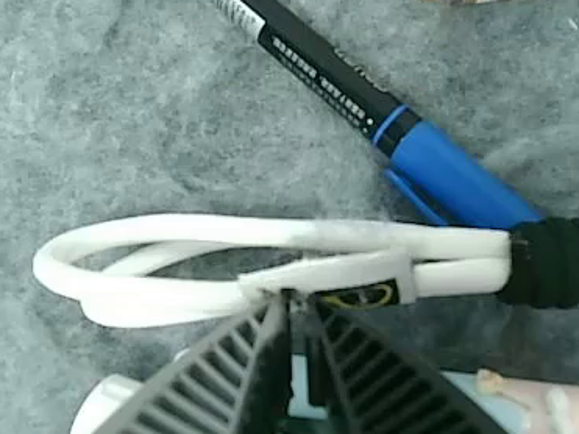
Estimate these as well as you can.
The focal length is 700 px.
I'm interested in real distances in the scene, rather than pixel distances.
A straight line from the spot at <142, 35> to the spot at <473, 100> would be 0.090m long.
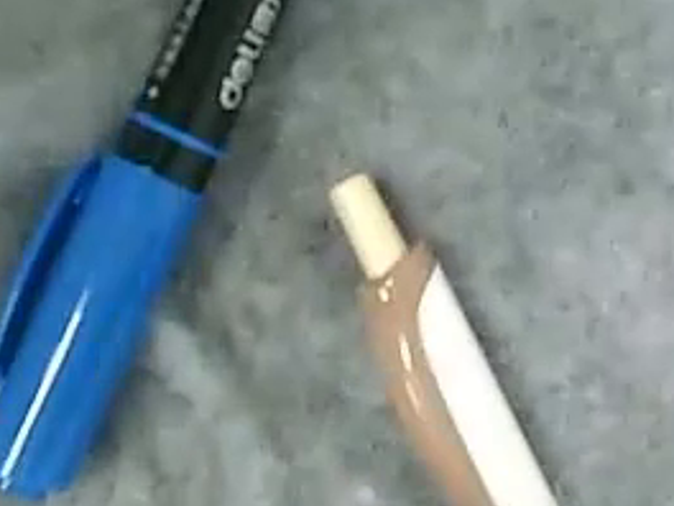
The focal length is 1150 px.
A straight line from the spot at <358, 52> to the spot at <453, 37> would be 0.012m long.
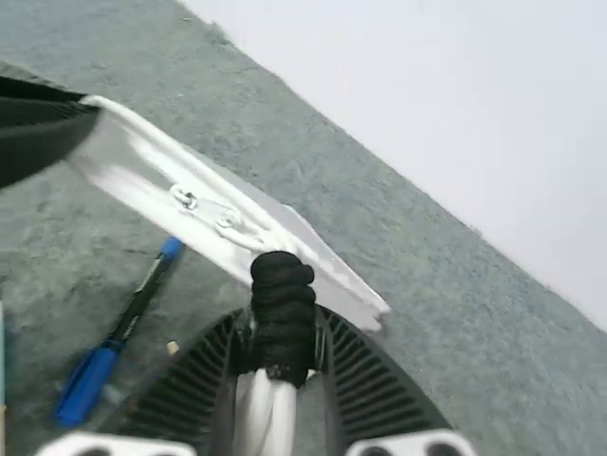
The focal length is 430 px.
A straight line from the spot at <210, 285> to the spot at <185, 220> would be 0.138m long.
